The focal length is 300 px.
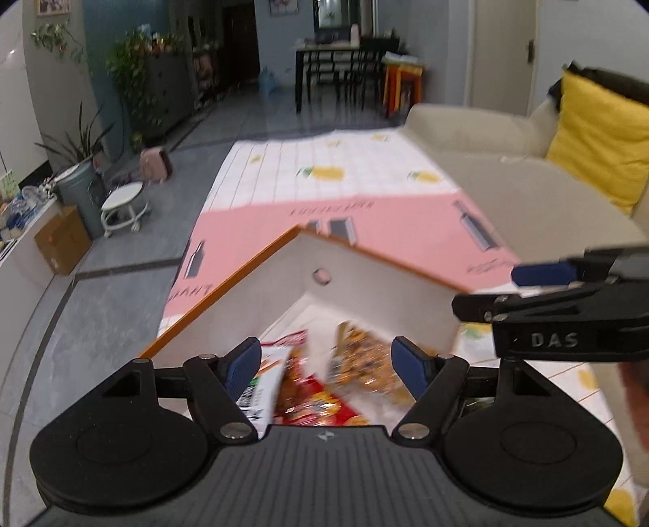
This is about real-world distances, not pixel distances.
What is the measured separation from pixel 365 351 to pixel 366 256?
0.100 metres

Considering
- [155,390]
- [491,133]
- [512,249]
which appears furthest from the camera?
[491,133]

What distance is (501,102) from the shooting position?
6.878 ft

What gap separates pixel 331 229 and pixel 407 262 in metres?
0.154

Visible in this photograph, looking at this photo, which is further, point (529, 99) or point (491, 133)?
point (529, 99)

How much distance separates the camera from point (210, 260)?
19.46 inches

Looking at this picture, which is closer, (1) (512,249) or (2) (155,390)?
(2) (155,390)

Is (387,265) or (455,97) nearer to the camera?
(387,265)

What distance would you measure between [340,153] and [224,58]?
5305 millimetres

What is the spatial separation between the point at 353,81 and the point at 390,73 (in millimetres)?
1128

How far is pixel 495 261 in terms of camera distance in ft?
1.499

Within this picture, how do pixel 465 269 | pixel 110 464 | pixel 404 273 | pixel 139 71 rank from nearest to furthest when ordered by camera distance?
pixel 110 464 → pixel 404 273 → pixel 465 269 → pixel 139 71

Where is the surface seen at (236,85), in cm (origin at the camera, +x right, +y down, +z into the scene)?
(-164.7, -340.6, 461.8)

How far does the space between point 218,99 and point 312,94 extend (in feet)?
5.308

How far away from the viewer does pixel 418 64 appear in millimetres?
2123

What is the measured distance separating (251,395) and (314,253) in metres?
0.180

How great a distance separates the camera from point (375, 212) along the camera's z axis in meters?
0.578

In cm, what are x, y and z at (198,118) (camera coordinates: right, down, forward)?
(-161.7, -194.6, 324.0)

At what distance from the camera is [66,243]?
1.086 m

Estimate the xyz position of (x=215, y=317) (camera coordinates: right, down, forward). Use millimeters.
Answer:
(-111, 45, 287)

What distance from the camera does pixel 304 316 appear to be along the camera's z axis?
396 millimetres

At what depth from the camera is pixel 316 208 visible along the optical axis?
0.601m

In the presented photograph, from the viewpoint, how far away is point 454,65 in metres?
1.893
